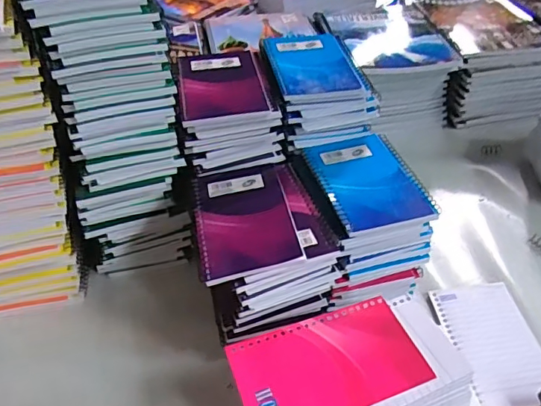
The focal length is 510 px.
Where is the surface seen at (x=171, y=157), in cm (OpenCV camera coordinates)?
(-9.2, -4.3, 48.6)

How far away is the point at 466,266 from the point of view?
535mm

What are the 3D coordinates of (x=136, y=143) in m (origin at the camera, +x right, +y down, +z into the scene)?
(-0.119, -0.053, 0.467)

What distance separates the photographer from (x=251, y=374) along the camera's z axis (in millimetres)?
356

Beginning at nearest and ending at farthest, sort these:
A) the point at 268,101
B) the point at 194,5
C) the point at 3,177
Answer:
the point at 3,177 → the point at 268,101 → the point at 194,5

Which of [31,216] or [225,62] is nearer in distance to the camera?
[31,216]

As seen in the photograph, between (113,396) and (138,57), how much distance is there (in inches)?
11.28

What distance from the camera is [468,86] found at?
2.234ft

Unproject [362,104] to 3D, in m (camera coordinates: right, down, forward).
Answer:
(0.092, -0.099, 0.508)

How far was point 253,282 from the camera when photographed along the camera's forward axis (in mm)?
402

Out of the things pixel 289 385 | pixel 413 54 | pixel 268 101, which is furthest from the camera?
pixel 413 54

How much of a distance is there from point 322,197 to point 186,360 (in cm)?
19.2

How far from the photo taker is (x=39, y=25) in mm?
381

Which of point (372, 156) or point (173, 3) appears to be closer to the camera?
point (372, 156)

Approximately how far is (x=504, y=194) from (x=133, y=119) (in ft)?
1.47

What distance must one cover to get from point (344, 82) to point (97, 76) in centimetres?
22.9

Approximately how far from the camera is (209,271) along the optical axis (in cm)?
40.0

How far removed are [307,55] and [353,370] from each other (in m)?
0.34

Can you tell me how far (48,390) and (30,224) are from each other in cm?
14.5

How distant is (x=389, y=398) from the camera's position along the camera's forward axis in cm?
33.8

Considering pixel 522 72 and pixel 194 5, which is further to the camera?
pixel 194 5

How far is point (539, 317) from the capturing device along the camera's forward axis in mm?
482

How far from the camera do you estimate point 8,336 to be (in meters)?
0.50
